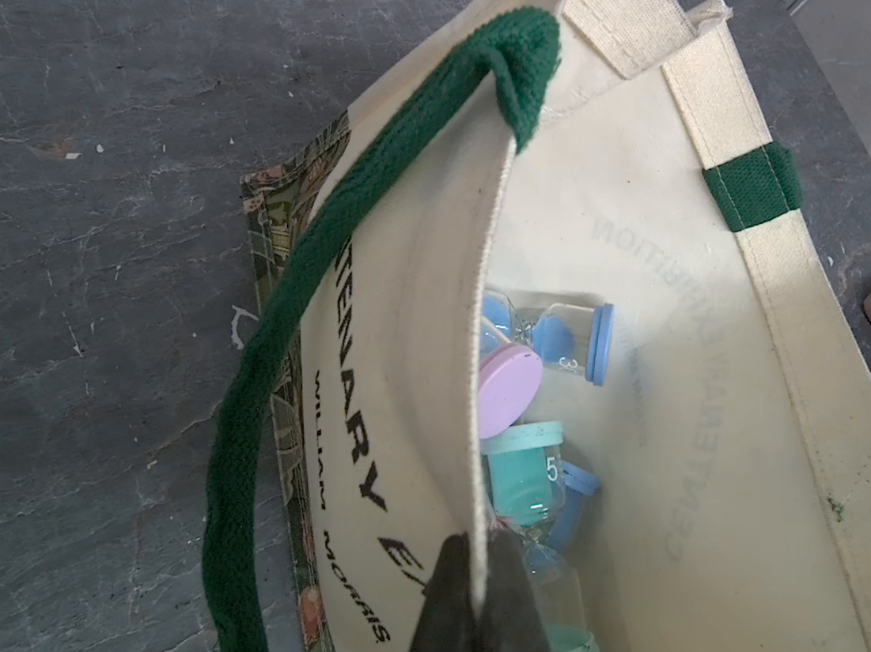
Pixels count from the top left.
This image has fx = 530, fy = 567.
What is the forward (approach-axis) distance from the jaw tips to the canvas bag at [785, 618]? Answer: Approximately 7.3 centimetres.
